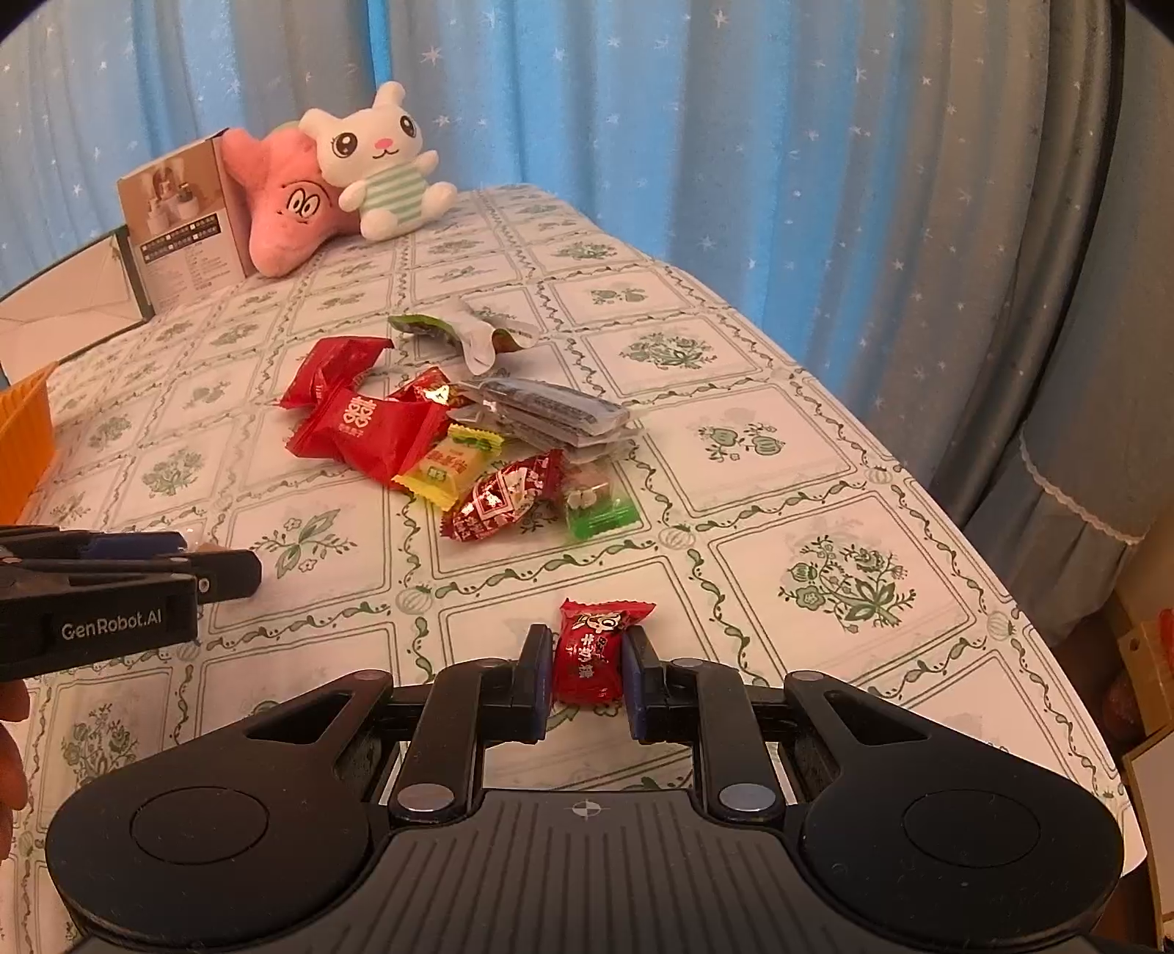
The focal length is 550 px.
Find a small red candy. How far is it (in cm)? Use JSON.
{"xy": [595, 650], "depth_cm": 13.6}
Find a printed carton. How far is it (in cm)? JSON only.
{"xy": [188, 228], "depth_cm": 43.9}
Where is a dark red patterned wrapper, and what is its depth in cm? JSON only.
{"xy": [507, 496], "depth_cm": 20.5}
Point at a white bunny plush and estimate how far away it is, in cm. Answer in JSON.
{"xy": [378, 166], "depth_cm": 46.4}
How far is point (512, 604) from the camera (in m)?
0.191
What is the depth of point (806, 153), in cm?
69.6
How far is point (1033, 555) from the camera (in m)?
0.832
